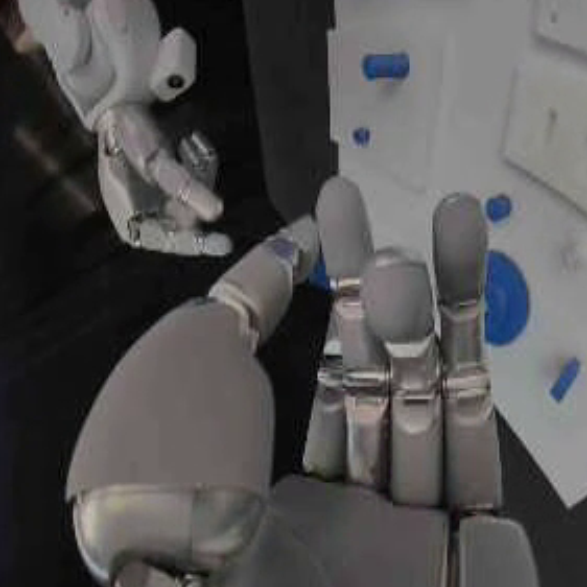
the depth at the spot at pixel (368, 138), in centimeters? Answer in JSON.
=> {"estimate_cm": 25.5}
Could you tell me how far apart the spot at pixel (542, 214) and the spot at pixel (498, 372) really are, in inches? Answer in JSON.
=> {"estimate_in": 4.6}
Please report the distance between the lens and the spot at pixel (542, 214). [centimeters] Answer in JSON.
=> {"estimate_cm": 13.4}
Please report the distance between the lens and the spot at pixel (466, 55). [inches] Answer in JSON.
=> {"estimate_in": 5.8}
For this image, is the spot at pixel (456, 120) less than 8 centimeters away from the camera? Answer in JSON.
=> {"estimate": false}
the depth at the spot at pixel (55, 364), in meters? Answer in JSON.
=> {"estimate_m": 0.792}
